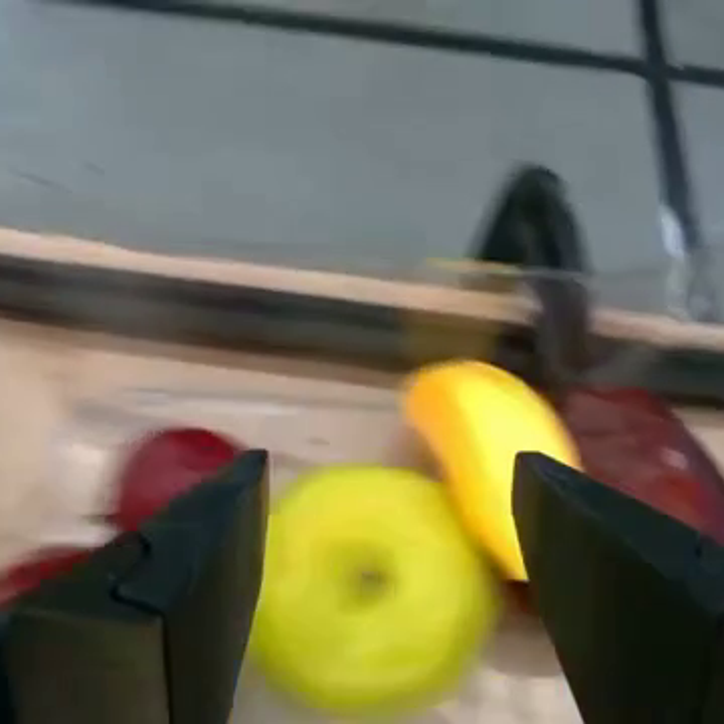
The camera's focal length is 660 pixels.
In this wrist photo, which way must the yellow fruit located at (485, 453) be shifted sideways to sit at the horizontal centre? left
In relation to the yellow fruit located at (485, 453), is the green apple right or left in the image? left
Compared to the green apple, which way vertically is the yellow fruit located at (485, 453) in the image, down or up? up
